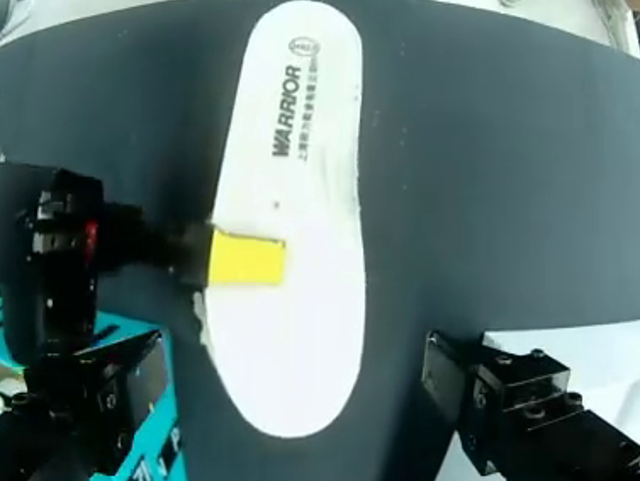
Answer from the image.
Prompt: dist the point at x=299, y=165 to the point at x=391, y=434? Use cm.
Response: 36.2 centimeters.

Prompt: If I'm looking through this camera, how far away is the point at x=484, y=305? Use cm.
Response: 36.0 centimeters.

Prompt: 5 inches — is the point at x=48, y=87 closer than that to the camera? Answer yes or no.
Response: No.

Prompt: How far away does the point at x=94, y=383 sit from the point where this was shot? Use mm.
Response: 62 millimeters.

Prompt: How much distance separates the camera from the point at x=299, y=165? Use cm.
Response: 18.0 centimeters.

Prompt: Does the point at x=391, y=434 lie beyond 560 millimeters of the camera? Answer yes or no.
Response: No.

